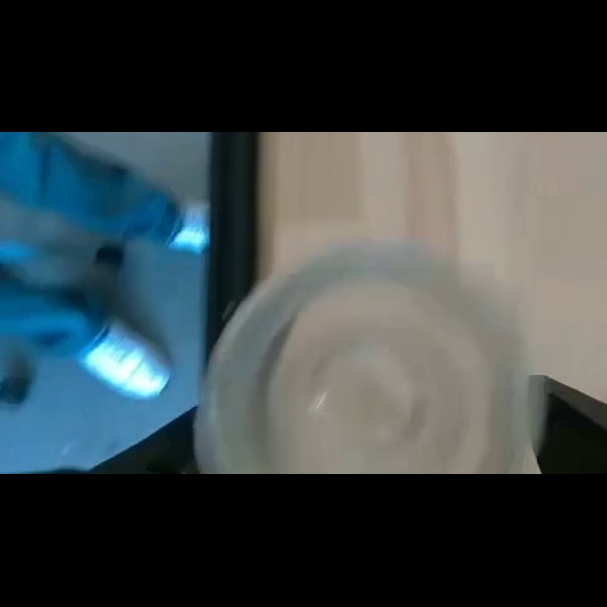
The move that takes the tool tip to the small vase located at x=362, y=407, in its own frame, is 1.3 cm to the left, 5.1 cm down and 8.1 cm forward.
